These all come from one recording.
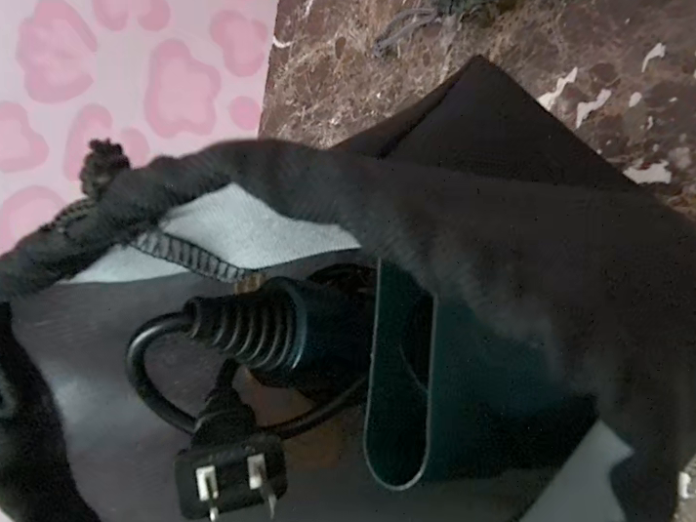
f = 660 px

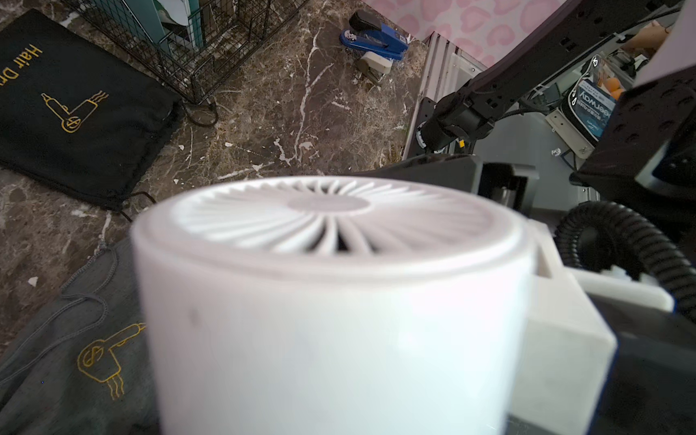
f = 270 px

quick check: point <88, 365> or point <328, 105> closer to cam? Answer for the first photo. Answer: point <88, 365>
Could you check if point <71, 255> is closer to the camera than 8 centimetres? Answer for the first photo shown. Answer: no
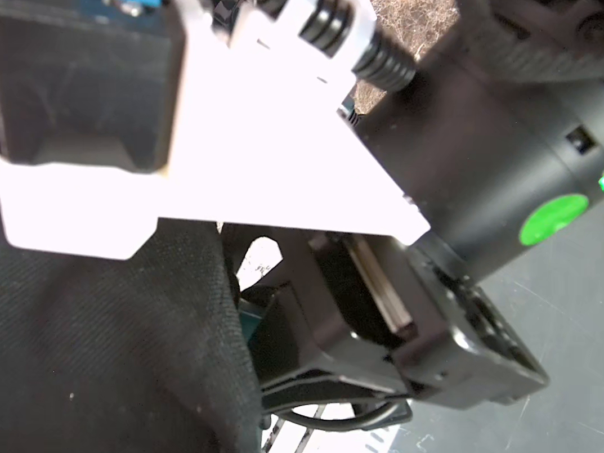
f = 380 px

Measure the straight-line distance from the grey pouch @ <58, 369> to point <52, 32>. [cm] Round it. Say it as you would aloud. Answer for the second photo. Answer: forty-two centimetres
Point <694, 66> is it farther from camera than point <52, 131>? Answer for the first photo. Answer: no
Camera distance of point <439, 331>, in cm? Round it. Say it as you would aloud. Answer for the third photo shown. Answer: eight centimetres
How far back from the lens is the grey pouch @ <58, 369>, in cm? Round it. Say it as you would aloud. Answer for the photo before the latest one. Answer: twenty-two centimetres
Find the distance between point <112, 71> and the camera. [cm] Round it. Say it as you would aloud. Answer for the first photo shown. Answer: sixty-five centimetres
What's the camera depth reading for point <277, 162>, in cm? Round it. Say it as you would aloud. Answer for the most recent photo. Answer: eight centimetres
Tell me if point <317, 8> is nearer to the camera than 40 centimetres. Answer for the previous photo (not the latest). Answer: no
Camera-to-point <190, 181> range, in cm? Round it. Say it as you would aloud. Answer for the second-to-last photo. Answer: thirty-nine centimetres
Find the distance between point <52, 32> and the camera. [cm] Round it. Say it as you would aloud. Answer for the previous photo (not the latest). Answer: thirty-four centimetres
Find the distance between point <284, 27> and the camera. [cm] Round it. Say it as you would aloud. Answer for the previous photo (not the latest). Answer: fifty-three centimetres
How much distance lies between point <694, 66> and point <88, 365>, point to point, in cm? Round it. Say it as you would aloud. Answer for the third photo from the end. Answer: twenty-six centimetres
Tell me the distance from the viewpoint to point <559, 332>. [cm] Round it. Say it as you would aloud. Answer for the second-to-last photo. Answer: seven centimetres
